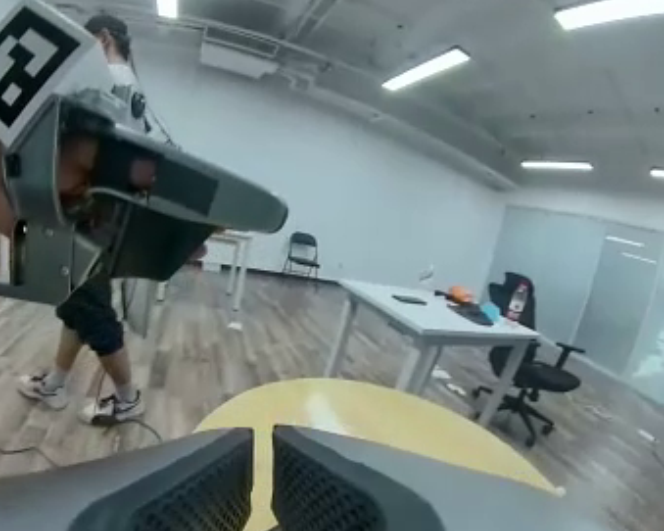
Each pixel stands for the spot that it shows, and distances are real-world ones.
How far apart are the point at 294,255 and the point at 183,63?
337.7cm

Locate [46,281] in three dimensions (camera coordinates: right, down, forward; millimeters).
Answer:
(-162, 7, 119)

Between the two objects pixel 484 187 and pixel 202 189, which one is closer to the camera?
pixel 202 189

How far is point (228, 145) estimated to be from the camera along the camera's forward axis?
3.957 metres

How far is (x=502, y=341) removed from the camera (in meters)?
1.323

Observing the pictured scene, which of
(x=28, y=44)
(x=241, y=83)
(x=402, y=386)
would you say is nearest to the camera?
(x=28, y=44)

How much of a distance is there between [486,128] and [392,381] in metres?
5.218

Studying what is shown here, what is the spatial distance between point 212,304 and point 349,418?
8.505ft

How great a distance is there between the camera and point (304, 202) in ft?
15.253

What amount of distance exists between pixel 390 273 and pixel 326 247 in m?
1.436

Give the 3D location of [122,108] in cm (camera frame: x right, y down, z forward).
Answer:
(-11.3, -9.2, 12.9)

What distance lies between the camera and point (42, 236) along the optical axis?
11.5 cm

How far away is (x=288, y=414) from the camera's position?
1.497ft

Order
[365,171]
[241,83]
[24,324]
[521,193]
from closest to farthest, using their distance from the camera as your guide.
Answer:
[24,324]
[241,83]
[365,171]
[521,193]

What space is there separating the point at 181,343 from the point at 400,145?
480.8 centimetres

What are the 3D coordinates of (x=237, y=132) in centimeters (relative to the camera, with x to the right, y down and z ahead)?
(-130.0, -197.7, 397.5)

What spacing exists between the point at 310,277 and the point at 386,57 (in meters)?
3.645

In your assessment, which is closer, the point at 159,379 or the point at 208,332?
the point at 159,379

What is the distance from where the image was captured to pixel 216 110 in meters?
3.766

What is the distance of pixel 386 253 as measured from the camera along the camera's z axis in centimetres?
550.6

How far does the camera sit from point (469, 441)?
0.509m

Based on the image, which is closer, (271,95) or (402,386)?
(402,386)

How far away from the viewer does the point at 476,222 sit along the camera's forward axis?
20.596 feet
